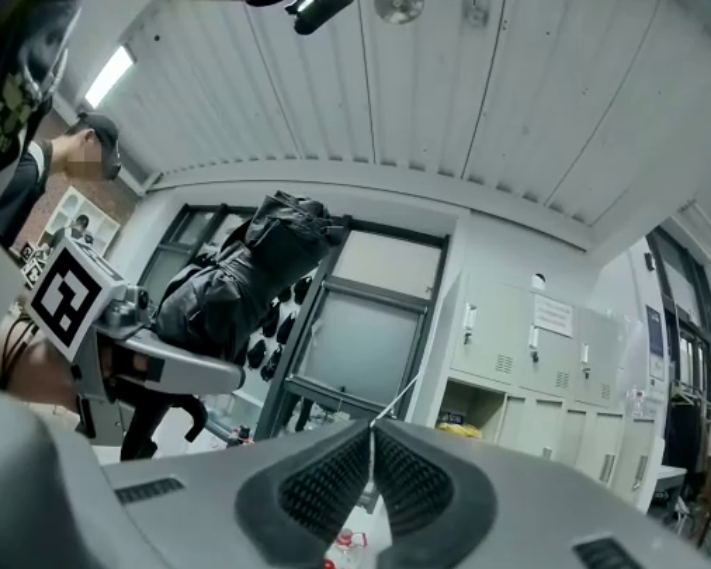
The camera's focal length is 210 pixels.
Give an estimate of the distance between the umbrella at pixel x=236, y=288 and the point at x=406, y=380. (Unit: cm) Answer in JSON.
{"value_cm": 141.7}
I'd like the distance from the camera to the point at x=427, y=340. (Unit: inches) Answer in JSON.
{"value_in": 53.6}
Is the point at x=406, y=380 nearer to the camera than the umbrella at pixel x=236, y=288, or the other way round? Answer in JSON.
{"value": "umbrella at pixel x=236, y=288"}
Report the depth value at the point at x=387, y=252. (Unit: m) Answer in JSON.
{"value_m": 1.870}
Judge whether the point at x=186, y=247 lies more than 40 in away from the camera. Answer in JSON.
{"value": true}
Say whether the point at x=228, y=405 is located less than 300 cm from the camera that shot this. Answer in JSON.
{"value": true}
